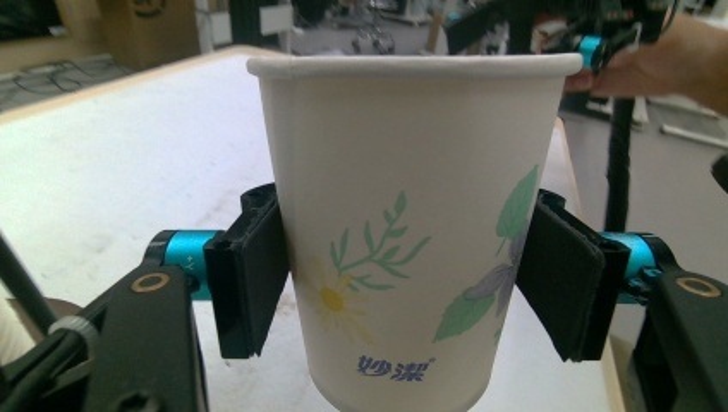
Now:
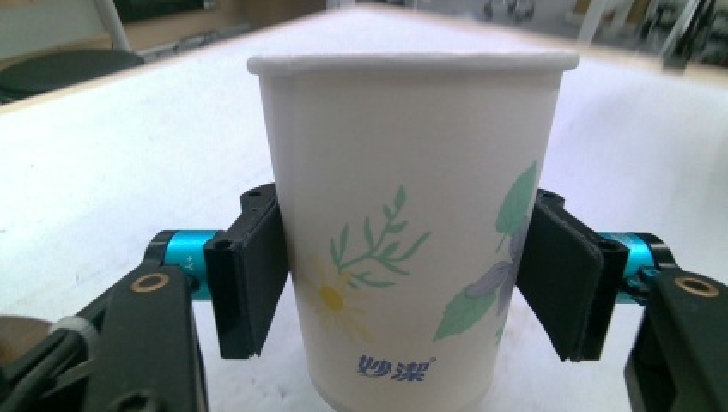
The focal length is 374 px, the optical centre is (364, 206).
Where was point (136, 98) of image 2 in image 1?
[41, 137]
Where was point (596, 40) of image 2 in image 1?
hidden
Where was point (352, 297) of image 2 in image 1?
moved
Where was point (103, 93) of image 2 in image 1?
[2, 133]
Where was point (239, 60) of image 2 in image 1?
[136, 101]
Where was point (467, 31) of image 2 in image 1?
hidden
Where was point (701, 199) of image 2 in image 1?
hidden
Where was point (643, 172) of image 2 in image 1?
hidden
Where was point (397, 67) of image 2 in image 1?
moved
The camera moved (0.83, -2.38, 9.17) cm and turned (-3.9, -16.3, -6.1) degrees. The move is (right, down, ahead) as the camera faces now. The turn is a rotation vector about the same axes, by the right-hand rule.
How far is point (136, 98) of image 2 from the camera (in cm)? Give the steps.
In image 1: (41, 137)
Lens distortion: small
Corrected for the turn = (41, 137) rotated by (3.9, 16.3, 6.1) degrees = (198, 100)
Parallax in x = 198 - 136 = 62 px
Pixels from centre = 198 - 364 = -166 px
Depth = (focal length × move right - pixels from centre × move ahead) / parallax = (374 × 0.83 - (-166) × 9.17) / 62 = (310.42 - (-1522.22)) / 62 = 1832.64 / 62 = 29.6 cm
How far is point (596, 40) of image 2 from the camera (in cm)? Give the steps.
In image 1: hidden, so can't triangulate
Depth ≈ 253.6 cm
